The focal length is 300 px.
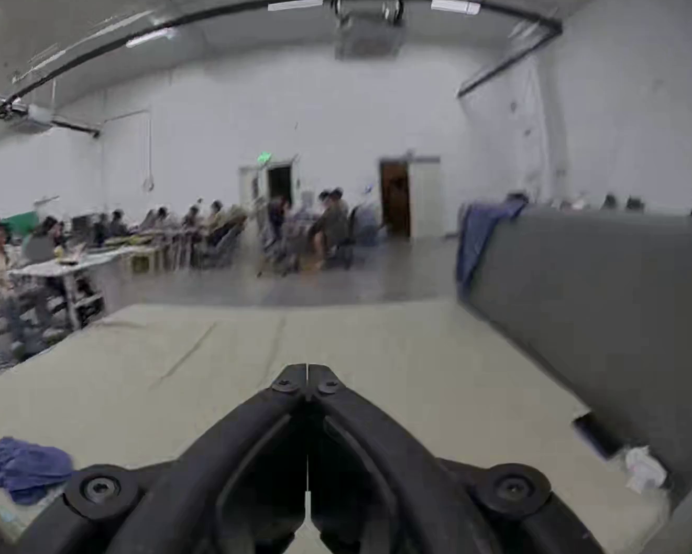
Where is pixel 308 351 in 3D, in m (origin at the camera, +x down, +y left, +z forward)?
(0.286, 0.138, 1.108)

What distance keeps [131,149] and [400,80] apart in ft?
25.330

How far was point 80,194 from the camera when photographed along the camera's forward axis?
6.410 m

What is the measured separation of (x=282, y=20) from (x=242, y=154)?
350.2 centimetres

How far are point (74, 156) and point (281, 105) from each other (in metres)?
6.962

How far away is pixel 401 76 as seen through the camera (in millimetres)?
6451

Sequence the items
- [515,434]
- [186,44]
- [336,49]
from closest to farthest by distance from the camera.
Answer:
[515,434] < [336,49] < [186,44]

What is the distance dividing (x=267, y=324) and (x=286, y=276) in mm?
3090

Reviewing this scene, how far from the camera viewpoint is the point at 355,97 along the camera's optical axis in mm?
6545

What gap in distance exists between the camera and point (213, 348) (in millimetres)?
1106

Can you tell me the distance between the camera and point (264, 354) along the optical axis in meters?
1.078

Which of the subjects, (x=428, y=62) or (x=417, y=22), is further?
(x=428, y=62)

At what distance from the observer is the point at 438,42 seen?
621.4 cm

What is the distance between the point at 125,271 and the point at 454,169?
7.997 metres

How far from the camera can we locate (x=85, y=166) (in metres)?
6.221

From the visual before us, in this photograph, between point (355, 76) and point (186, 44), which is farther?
point (355, 76)

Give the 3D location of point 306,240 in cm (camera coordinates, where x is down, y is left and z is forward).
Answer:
(-55.5, 60.4, 453.8)

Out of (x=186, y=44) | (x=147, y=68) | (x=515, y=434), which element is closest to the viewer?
(x=515, y=434)

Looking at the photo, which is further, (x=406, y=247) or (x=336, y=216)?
(x=406, y=247)

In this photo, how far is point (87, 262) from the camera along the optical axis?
5.187 ft

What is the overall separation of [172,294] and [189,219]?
217.4 centimetres

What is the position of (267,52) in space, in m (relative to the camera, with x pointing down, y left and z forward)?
(-5.806, 1.898, 6.021)

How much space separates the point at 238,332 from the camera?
1.261m
